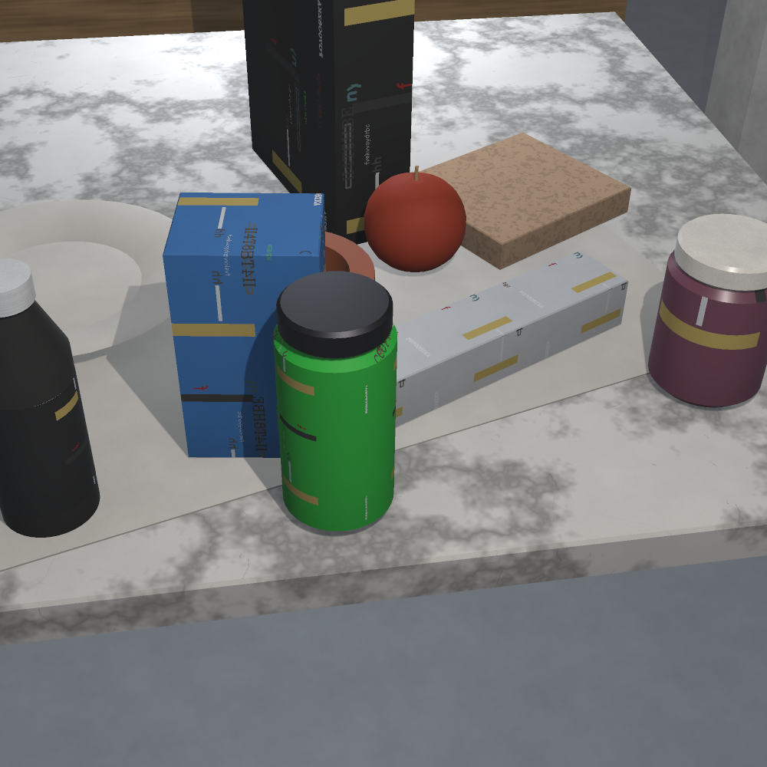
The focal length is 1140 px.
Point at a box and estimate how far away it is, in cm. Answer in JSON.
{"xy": [235, 310], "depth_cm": 57.9}
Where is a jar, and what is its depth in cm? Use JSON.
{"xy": [336, 399], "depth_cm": 53.5}
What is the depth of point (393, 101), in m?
0.766
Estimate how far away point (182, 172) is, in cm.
90.8
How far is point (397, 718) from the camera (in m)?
1.514
